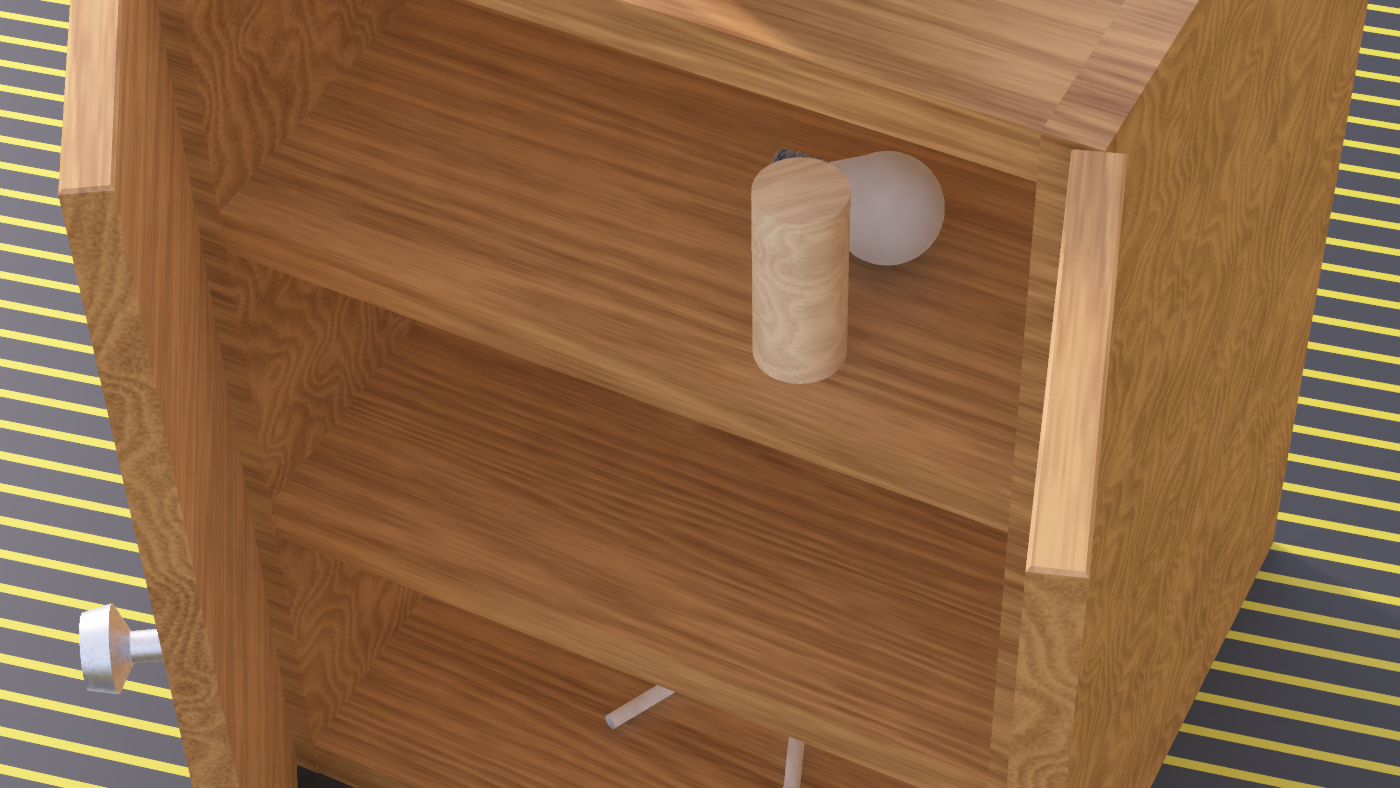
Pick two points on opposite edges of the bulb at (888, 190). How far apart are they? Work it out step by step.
Actual size ≈ 3.3 cm
Opposite edges: (879, 152), (905, 261)
Size in the image = √((905 − 879)² + (261 − 152)²) = 112 px
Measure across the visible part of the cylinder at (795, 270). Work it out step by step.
Actual size ≈ 2.7 cm
Opposite edges: (752, 270), (848, 270)
Size in the image = 848 − 752 = 96 px
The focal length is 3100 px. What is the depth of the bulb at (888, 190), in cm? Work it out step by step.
Distance from the camera = focal length × actual size ÷ size in the image = 3100 × 3.3 ÷ 112 = 91.3 cm
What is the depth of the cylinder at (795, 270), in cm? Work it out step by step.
Distance from the camera = focal length × actual size ÷ size in the image = 3100 × 2.7 ÷ 96 = 87.2 cm
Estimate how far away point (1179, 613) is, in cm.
109.8
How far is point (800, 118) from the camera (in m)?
0.992
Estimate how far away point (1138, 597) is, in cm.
101.5
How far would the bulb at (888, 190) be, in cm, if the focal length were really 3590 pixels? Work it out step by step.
Distance from the camera = focal length × actual size ÷ size in the image = 3590 × 3.3 ÷ 112 = 105.8 cm
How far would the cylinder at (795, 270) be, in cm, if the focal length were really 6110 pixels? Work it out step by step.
Distance from the camera = focal length × actual size ÷ size in the image = 6110 × 2.7 ÷ 96 = 171.8 cm
